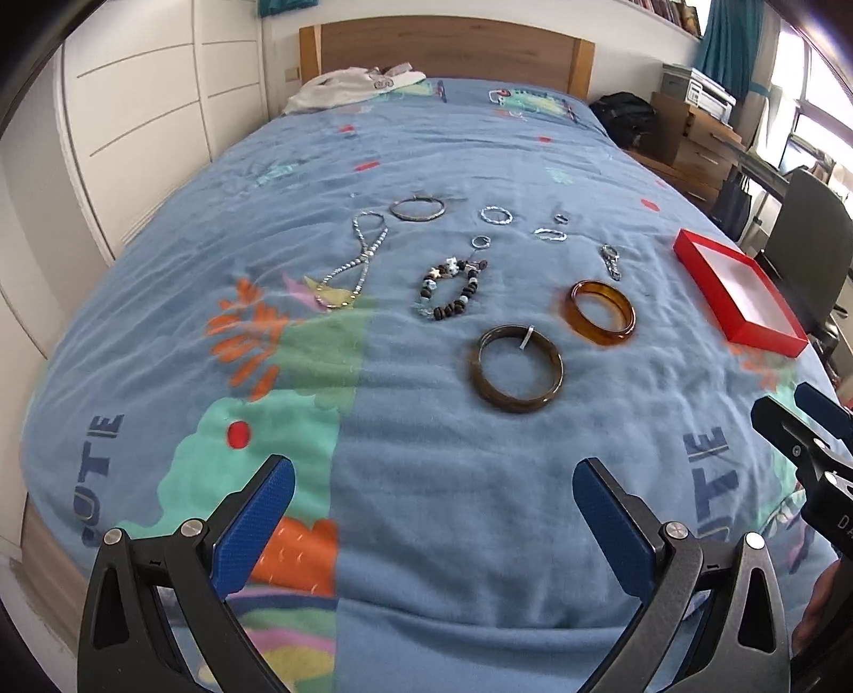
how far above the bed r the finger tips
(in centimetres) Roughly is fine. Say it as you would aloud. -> seven centimetres
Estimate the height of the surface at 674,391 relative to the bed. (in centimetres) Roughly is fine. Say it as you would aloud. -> zero centimetres
